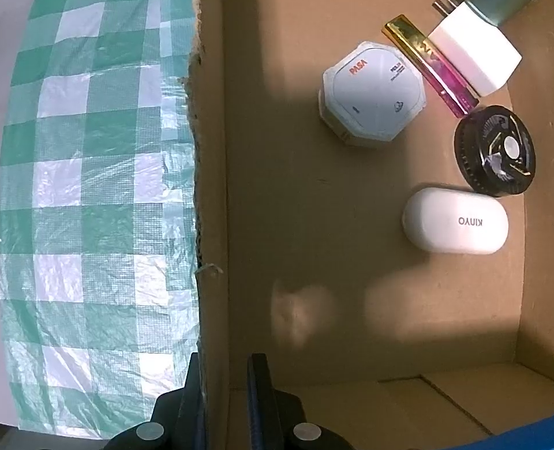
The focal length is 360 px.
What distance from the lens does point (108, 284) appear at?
0.609ft

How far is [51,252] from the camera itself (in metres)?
0.182

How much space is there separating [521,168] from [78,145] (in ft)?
0.903

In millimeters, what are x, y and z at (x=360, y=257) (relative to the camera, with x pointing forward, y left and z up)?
(201, -48, -18)

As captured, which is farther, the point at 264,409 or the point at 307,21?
the point at 307,21

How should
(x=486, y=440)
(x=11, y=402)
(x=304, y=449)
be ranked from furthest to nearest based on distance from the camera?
(x=11, y=402) > (x=486, y=440) > (x=304, y=449)

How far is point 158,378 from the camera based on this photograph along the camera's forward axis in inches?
7.36

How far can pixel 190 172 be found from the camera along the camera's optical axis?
19.4 cm

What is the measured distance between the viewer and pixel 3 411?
0.556 feet

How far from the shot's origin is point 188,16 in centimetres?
19.6

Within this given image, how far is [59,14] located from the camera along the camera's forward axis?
0.610ft

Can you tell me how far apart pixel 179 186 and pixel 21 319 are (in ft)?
0.442

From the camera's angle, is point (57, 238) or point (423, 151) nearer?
point (57, 238)

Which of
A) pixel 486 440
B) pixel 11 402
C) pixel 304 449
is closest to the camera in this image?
pixel 304 449

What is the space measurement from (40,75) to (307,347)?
0.246 metres

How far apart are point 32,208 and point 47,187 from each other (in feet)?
0.055

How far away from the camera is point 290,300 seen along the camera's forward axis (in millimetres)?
195

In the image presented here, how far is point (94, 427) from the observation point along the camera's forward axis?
0.588 ft

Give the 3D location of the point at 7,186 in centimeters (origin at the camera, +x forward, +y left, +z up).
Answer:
(17.9, 17.0, 3.1)

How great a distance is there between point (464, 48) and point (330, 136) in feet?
0.382

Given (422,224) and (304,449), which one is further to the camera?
(422,224)

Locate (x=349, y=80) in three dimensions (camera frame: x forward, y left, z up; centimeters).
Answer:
(18.2, -4.2, 8.0)

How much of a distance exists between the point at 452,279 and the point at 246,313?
0.134 metres
